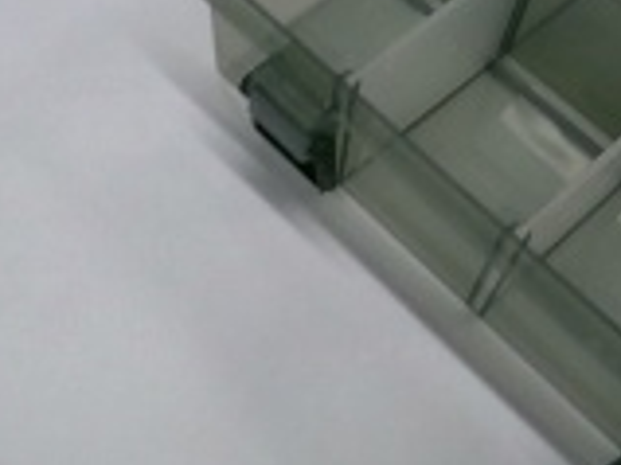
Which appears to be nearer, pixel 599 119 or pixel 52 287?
pixel 52 287

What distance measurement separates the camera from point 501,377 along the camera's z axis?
0.646ft

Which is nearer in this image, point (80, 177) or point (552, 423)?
point (552, 423)

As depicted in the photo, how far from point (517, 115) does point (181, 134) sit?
0.291 feet

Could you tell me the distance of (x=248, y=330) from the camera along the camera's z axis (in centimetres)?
20.0

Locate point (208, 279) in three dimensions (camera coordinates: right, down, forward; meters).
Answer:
(-0.025, 0.012, 0.206)

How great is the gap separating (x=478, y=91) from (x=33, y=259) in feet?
0.407

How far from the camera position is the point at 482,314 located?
19.9cm

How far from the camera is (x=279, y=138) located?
0.203 metres

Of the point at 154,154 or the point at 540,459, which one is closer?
the point at 540,459

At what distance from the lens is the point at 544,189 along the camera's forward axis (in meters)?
0.220

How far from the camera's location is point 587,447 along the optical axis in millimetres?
190

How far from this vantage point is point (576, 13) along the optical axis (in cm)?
21.0

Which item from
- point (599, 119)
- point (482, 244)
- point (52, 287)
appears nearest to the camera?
point (482, 244)

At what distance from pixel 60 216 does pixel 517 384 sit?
119 mm

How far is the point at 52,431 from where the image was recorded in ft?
0.612

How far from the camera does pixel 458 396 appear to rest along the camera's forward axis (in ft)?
0.638

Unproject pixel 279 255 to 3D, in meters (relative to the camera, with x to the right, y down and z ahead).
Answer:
(-0.008, 0.006, 0.210)

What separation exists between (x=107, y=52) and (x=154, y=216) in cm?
5.3

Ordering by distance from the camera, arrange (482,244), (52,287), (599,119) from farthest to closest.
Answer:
(599,119) > (52,287) > (482,244)

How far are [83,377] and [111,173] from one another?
55mm

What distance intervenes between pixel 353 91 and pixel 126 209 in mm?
69

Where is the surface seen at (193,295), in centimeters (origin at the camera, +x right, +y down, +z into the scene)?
(-2.8, 1.5, 20.4)
